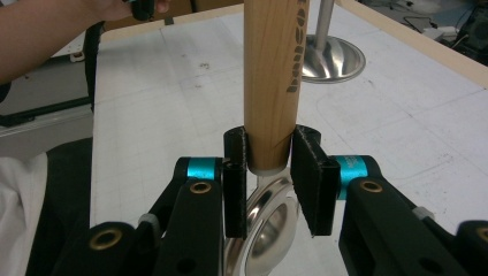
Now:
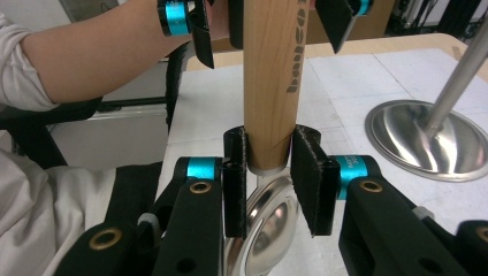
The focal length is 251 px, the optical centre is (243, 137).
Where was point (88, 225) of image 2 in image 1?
[27, 204]
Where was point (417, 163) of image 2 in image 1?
[315, 75]
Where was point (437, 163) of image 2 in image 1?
[330, 72]
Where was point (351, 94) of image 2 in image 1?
hidden
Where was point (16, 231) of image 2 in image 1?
out of view
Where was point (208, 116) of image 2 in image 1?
[134, 75]
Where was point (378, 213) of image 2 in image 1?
on the gripper
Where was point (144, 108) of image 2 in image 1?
[63, 113]
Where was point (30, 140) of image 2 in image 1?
out of view
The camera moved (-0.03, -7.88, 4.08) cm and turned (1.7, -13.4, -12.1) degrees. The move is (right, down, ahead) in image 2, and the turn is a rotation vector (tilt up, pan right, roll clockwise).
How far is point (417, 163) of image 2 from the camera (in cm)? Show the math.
Match in image 1: (315, 75)
Lens distortion: small
Corrected for the turn = (315, 75) rotated by (-1.7, 13.4, 12.1) degrees = (396, 101)
Shift in y = 101 − 163 = -62 px
Pixels from centre = 101 − 137 = -36 px
Depth = (focal length × move down − pixels from centre × move ahead) ÷ shift = (251 × (-7.88) − (-36) × 4.08) ÷ (-62) = (-1977.88 − (-146.88)) ÷ (-62) = -1831 ÷ (-62) = 29.5 cm
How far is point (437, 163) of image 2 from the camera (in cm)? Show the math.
Match in image 1: (330, 72)
Lens distortion: small
Corrected for the turn = (330, 72) rotated by (-1.7, 13.4, 12.1) degrees = (415, 101)
Shift in y = 101 − 163 = -62 px
Pixels from centre = 101 − 137 = -36 px
Depth = (focal length × move down − pixels from centre × move ahead) ÷ shift = (251 × (-7.88) − (-36) × 4.08) ÷ (-62) = (-1977.88 − (-146.88)) ÷ (-62) = -1831 ÷ (-62) = 29.5 cm
